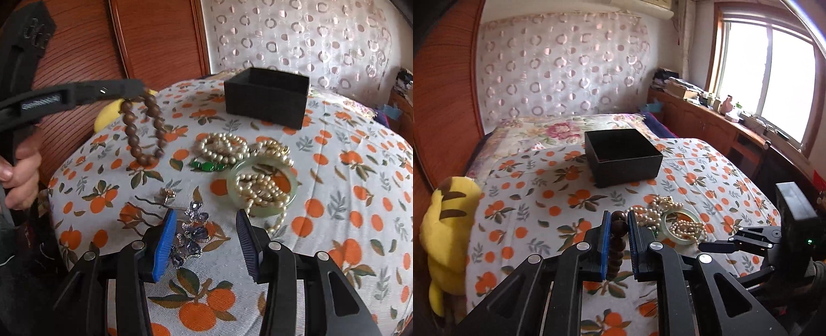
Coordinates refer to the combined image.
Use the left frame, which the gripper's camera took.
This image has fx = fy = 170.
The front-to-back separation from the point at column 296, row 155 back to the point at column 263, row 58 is 149.1 centimeters.
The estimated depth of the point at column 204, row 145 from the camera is 21.1 centimeters.
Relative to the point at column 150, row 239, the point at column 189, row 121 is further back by 19.1 centimeters.
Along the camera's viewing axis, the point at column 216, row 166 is 18.4 centimeters out.
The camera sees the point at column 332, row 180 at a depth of 14.8 centimeters.
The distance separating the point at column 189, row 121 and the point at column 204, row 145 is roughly 8.1 centimeters.
